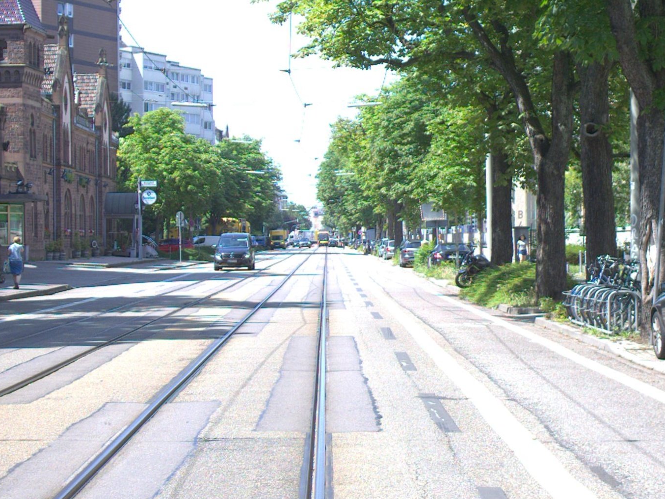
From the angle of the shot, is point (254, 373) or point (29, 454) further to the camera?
point (254, 373)

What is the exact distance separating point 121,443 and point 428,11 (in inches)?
1321

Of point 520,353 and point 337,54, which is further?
point 337,54

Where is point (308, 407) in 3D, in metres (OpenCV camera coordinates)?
(-0.21, 1.38, 14.83)

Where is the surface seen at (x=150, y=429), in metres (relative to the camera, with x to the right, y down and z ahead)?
(-1.45, 1.42, 13.39)

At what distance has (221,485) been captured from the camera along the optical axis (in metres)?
10.2

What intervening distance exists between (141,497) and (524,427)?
4.51m

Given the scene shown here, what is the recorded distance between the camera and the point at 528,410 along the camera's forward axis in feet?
48.5

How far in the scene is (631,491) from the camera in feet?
33.9

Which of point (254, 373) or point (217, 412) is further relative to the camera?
point (254, 373)

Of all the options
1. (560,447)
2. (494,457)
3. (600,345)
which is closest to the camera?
(494,457)

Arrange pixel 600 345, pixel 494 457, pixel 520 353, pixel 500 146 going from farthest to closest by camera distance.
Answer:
pixel 500 146, pixel 600 345, pixel 520 353, pixel 494 457

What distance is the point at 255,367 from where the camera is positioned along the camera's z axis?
1923 cm

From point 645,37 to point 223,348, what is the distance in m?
7.35

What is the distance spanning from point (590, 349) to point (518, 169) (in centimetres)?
2478

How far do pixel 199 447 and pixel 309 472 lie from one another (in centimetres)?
140

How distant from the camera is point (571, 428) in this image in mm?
13114

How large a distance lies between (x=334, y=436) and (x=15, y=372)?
711 centimetres

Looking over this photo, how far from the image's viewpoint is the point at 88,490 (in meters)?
10.1

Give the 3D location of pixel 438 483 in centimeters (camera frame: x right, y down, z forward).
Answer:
(65, 143, 1033)

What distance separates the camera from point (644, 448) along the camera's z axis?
12.1 metres

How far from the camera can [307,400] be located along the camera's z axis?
15.5 meters

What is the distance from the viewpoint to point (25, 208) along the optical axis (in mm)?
68855
